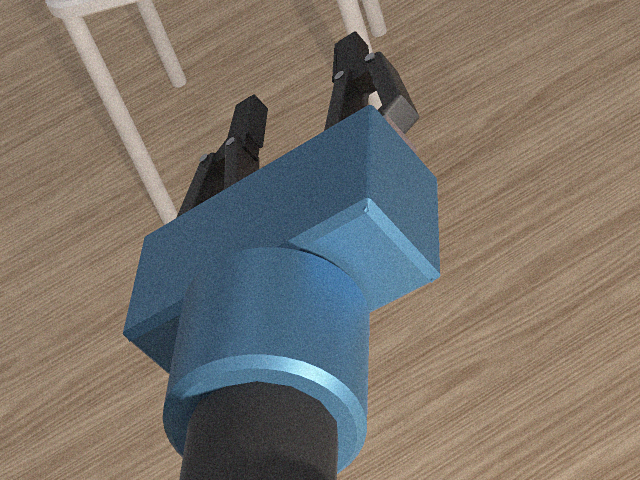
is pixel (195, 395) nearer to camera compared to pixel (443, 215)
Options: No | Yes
Yes
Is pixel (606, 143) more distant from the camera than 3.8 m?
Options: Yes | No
No
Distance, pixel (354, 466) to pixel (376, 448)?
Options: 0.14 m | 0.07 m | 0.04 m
0.04 m
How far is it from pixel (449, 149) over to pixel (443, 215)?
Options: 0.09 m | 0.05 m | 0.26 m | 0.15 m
0.15 m
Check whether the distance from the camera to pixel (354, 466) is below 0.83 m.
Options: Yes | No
No
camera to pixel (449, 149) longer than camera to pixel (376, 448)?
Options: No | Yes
Yes
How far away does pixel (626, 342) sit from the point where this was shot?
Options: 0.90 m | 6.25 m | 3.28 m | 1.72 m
1.72 m
